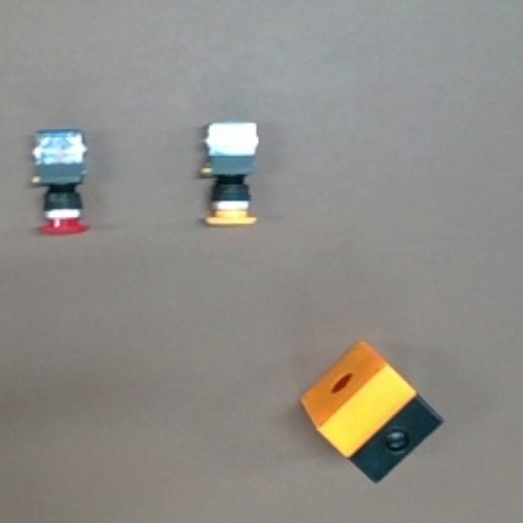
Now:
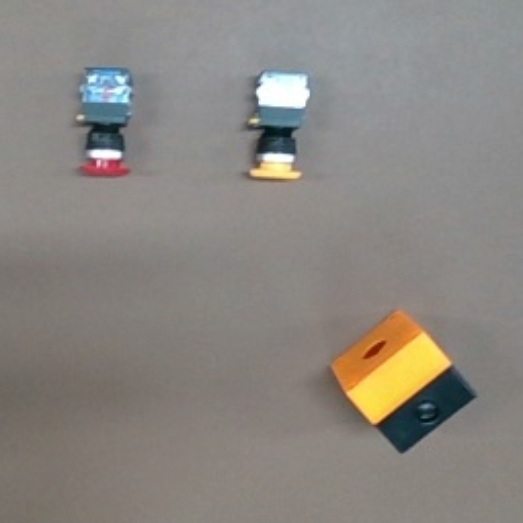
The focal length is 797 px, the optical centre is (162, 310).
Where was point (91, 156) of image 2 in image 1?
[49, 217]
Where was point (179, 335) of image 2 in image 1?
[150, 382]
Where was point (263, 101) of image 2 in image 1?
[214, 151]
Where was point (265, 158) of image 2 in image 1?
[220, 206]
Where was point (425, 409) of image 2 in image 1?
[395, 438]
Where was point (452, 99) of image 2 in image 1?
[396, 135]
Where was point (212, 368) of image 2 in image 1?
[185, 412]
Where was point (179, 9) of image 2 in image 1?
[125, 66]
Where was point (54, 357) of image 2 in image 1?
[29, 414]
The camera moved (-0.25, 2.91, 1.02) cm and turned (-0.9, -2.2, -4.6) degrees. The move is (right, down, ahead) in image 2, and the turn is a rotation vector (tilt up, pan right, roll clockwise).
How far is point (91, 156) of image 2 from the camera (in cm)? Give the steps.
In image 1: (49, 217)
Lens distortion: small
With the camera's turn undone = (49, 217) rotated by (0.9, 2.2, 4.6) degrees = (88, 197)
Parallax in y = 197 - 156 = 41 px
Pixels from centre = 197 - 310 = -113 px
Depth = (focal length × move down - pixels from centre × move ahead) / parallax = (797 × 2.91 - (-113) × 1.02) / 41 = (2319.27 - (-115.26)) / 41 = 2434.53 / 41 = 59.4 cm
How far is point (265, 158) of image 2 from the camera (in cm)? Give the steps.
In image 1: (220, 206)
Lens distortion: small
With the camera's turn undone = (220, 206) rotated by (0.9, 2.2, 4.6) degrees = (260, 199)
Parallax in y = 199 - 158 = 41 px
Pixels from centre = 199 - 310 = -111 px
Depth = (focal length × move down - pixels from centre × move ahead) / parallax = (797 × 2.91 - (-111) × 1.02) / 41 = (2319.27 - (-113.22)) / 41 = 2432.49 / 41 = 59.3 cm
